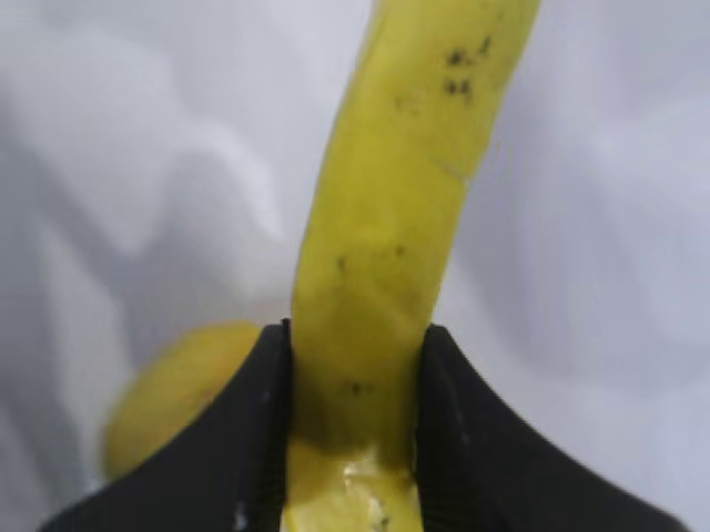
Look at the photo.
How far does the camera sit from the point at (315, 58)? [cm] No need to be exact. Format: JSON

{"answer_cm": 18}

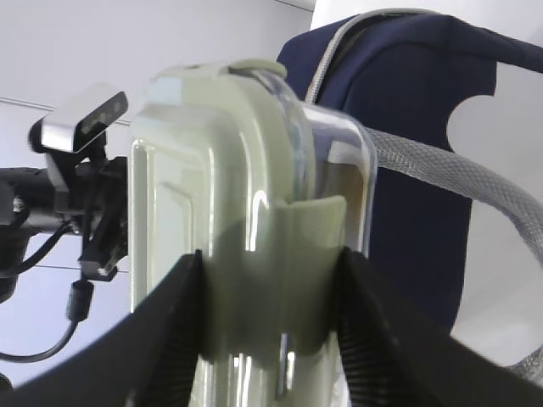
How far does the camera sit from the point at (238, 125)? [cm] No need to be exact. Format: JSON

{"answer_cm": 10}

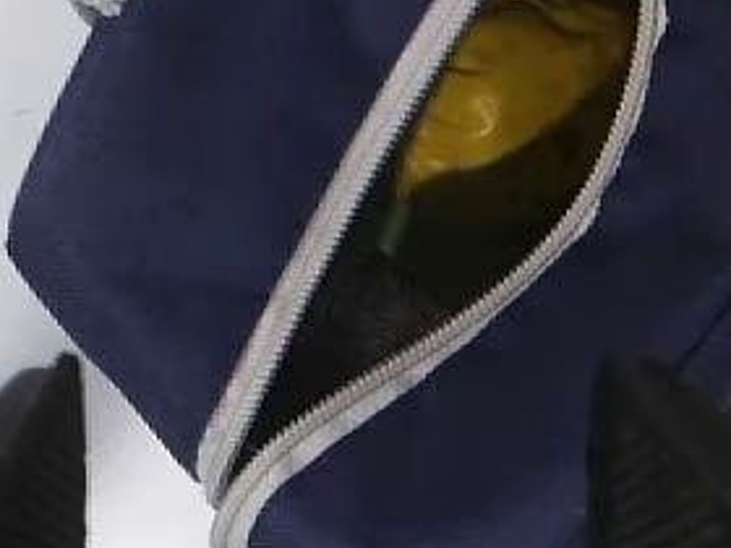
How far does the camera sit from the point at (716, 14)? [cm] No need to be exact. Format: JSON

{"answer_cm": 20}

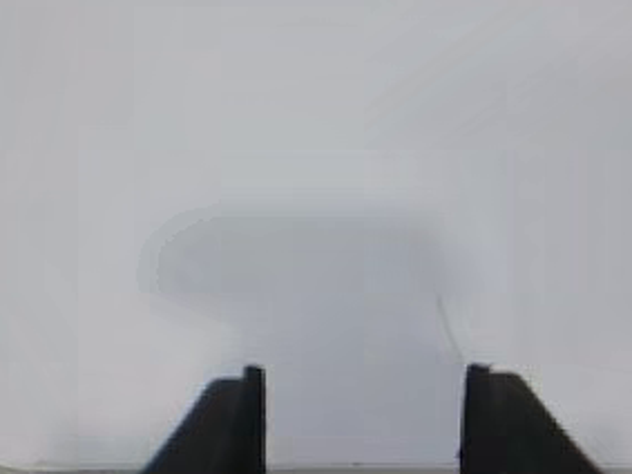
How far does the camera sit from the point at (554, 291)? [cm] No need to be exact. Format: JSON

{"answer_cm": 36}

